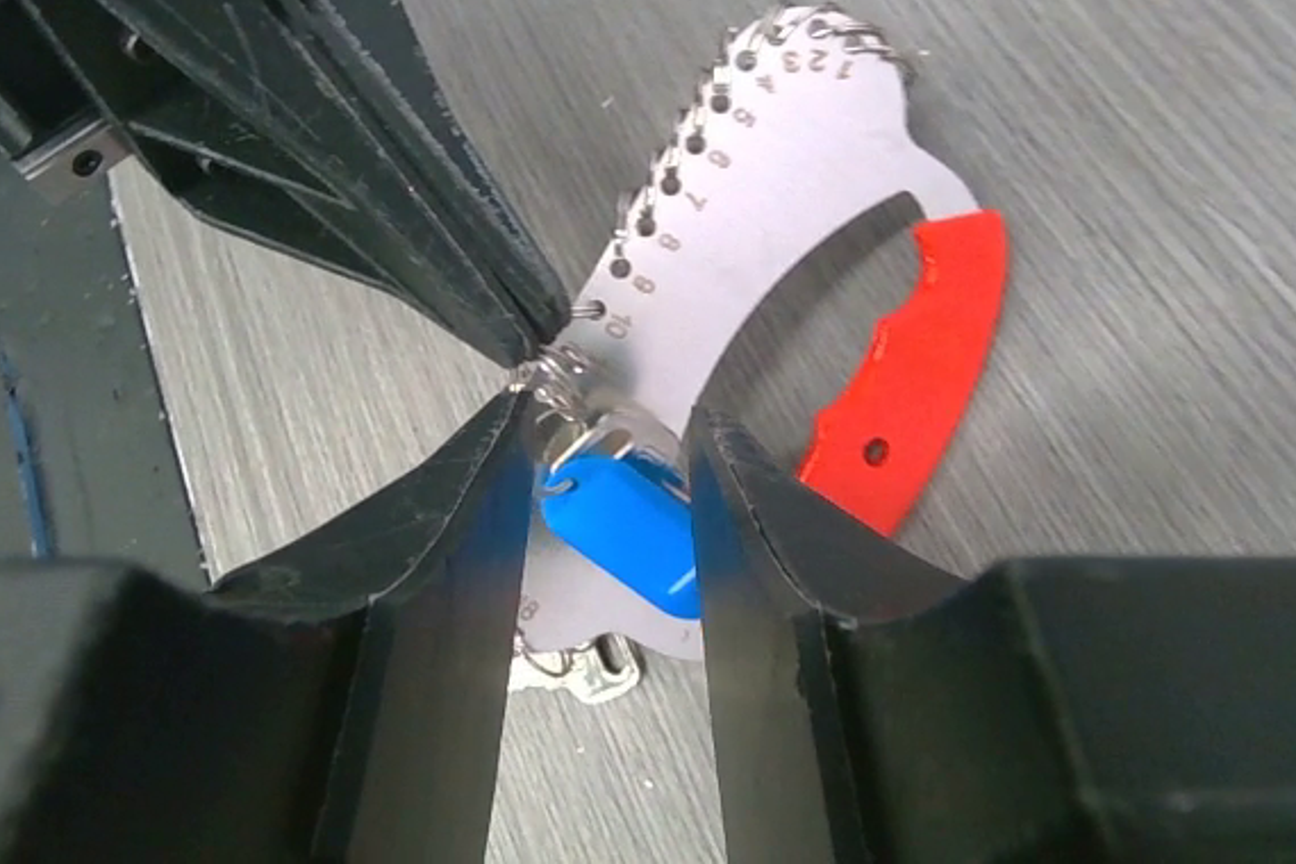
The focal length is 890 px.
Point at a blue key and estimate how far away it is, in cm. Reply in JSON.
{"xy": [610, 512], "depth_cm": 17.2}
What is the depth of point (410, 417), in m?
0.25
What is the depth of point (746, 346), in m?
0.22
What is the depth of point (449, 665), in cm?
8.1
